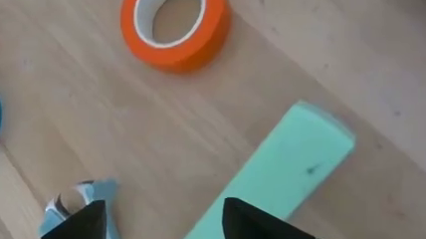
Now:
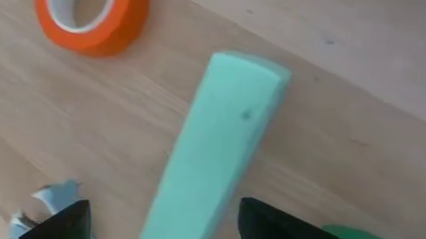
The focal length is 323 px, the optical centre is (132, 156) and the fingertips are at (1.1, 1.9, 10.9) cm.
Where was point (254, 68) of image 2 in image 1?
[330, 129]
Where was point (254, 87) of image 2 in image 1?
[325, 147]
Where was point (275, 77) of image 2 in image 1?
[348, 142]
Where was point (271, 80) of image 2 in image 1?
[344, 144]
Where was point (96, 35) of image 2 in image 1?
[173, 54]
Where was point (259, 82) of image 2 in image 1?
[331, 143]
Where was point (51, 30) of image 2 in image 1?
[131, 38]
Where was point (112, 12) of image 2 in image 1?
[195, 36]
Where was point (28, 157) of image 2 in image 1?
[75, 149]
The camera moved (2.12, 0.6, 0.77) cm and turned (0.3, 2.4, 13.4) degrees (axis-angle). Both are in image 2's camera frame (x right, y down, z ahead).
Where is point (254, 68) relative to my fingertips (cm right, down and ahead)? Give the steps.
Same point in image 1: (330, 129)
Lens distortion: small
Corrected for the turn = (330, 129) rotated by (-0.3, -2.4, -13.4) degrees = (301, 89)
Shift in x = 301 - 254 = 47 px
Pixels from centre = 301 - 132 = 169 px
Depth = (focal length * move right - pixels from centre * move ahead) / shift = (323 * 2.12 - 169 * 0.77) / 47 = (684.76 - 130.13) / 47 = 554.63 / 47 = 11.8 cm
Right of the camera = (x - centre x) * depth / focal length = (254 - 132) * 11.8 / 323 = 4.5 cm
Down from the camera = (y - centre y) * depth / focal length = (68 - 156) * 11.8 / 323 = -3.2 cm
Offset = (right, down, depth) - fingertips = (4.5, -3.2, 11.8) - (1.1, 1.9, 10.9) = (3.4, -5.1, 0.9) cm
Between the fingers? no
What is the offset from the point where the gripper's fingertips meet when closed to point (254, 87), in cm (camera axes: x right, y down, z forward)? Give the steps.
Same point in image 1: (325, 147)
Lens distortion: small
Corrected for the turn = (325, 147) rotated by (-0.3, -2.4, -13.4) degrees = (300, 107)
Shift in x = 300 - 254 = 46 px
Pixels from centre = 300 - 132 = 168 px
Depth = (focal length * move right - pixels from centre * move ahead) / shift = (323 * 2.12 - 168 * 0.77) / 46 = (684.76 - 129.36) / 46 = 555.4 / 46 = 12.1 cm
Right of the camera = (x - centre x) * depth / focal length = (254 - 132) * 12.1 / 323 = 4.6 cm
Down from the camera = (y - centre y) * depth / focal length = (87 - 156) * 12.1 / 323 = -2.6 cm
Offset = (right, down, depth) - fingertips = (4.6, -2.6, 12.1) - (1.1, 1.9, 10.9) = (3.5, -4.5, 1.2) cm
Between the fingers? no
